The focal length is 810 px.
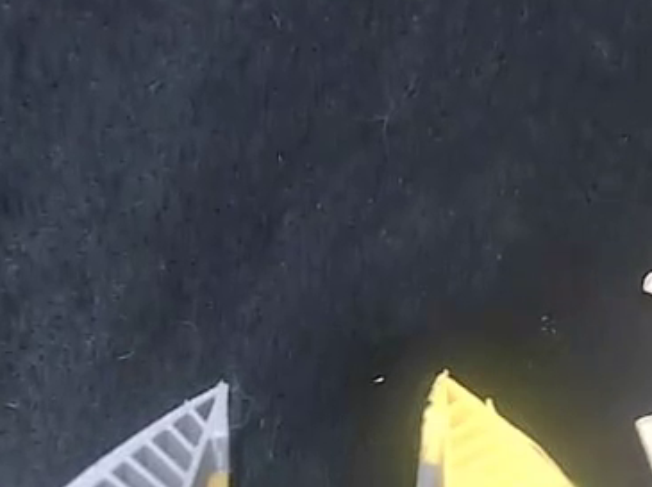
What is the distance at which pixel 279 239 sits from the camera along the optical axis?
0.156 m

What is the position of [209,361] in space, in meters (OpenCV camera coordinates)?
(-0.023, 0.023, 0.156)

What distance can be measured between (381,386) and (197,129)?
61 mm

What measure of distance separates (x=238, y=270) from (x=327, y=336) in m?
0.022

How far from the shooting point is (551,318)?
160 millimetres

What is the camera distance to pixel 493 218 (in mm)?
158

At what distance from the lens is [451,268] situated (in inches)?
6.23

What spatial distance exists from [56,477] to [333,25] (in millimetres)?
101

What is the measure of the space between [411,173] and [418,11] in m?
0.030

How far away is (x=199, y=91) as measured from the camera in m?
0.154

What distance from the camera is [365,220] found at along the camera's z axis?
15.7cm

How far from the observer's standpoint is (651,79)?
158 millimetres

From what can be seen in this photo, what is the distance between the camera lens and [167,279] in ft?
0.510

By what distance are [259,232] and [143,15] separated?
0.149 ft

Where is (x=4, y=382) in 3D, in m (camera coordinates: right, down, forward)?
(-0.061, 0.027, 0.154)

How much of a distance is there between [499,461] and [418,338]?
0.161 feet

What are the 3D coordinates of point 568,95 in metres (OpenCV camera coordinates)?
(0.046, -0.028, 0.158)

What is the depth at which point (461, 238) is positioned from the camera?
15.8 cm
